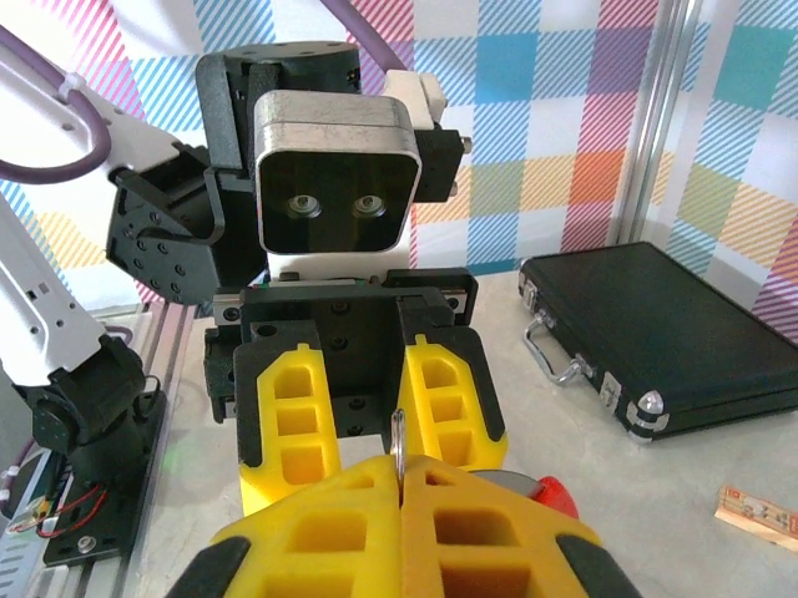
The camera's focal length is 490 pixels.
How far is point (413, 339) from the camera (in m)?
0.155
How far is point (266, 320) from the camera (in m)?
0.159
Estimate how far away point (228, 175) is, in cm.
22.3
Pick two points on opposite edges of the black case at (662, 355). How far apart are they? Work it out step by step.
Physical span ≈ 30.9 cm
Edge pixels: (527, 260), (751, 417)
Span in the image = √((751 - 527)² + (417 - 260)²) = 274 px
